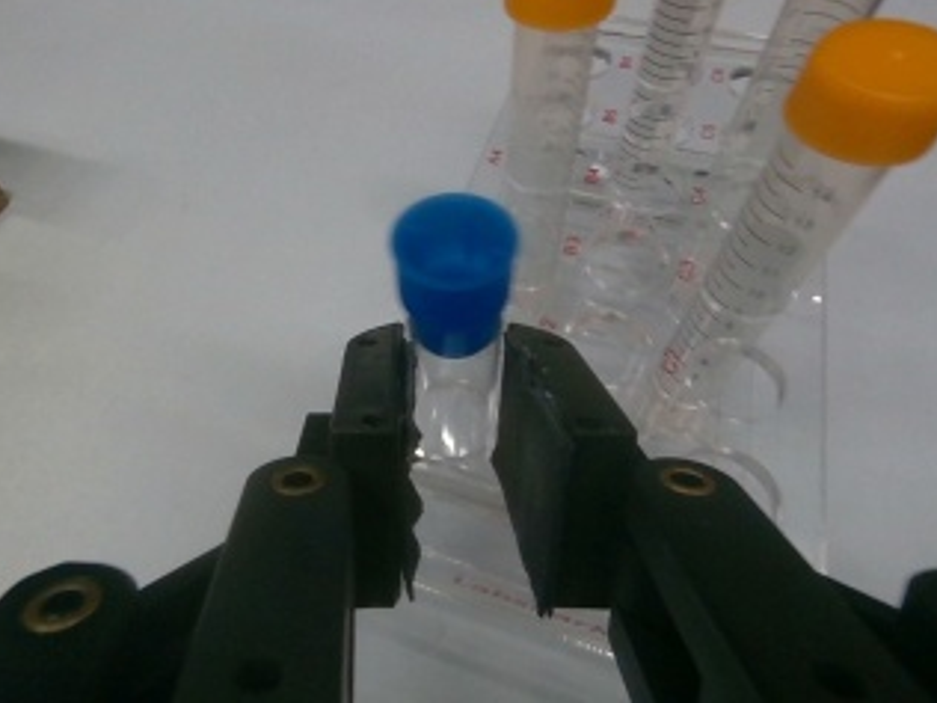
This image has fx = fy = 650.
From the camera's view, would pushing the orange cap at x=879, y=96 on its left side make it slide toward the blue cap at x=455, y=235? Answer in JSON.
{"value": "no"}
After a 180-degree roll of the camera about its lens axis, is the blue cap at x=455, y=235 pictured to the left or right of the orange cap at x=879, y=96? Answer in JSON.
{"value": "right"}
